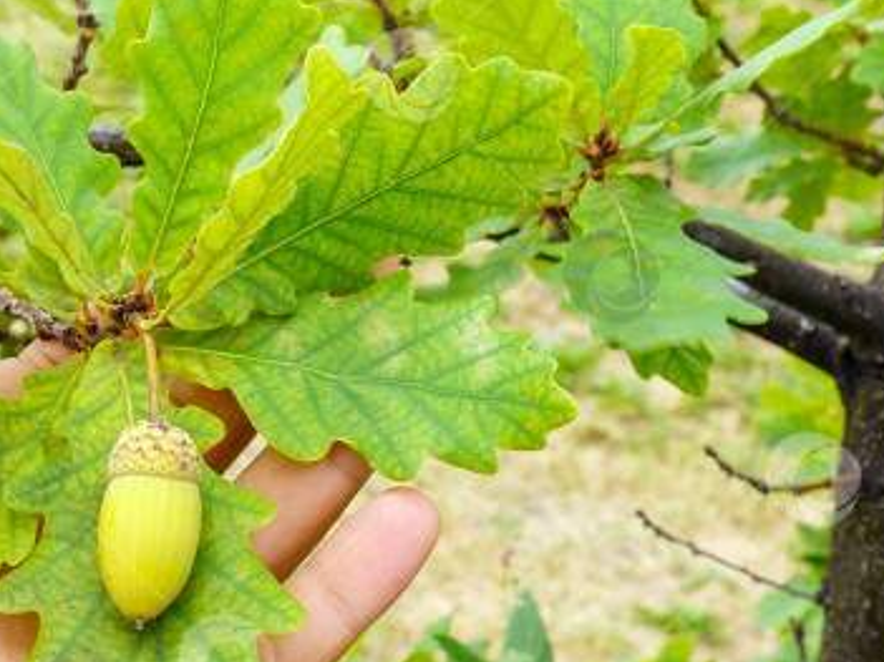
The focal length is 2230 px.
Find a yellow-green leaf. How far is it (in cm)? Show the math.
Pixel: (381, 378)
Edges: (164, 358), (572, 403)
Span in the image = √((572 − 164)² + (403 − 358)²) = 410 px
Actual span ≈ 6.8 cm
Distance = focal length × actual span / span in the image = 2230 × 6.8 / 410 = 37.0 cm
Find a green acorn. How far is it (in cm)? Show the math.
Pixel: (149, 519)
Edges: (139, 628), (159, 416)
Span in the image = √((159 − 139)² + (628 − 416)²) = 213 px
Actual span ≈ 3.4 cm
Distance = focal length × actual span / span in the image = 2230 × 3.4 / 213 = 35.6 cm
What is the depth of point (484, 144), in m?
0.356
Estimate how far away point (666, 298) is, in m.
0.375
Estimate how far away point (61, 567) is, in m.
0.373
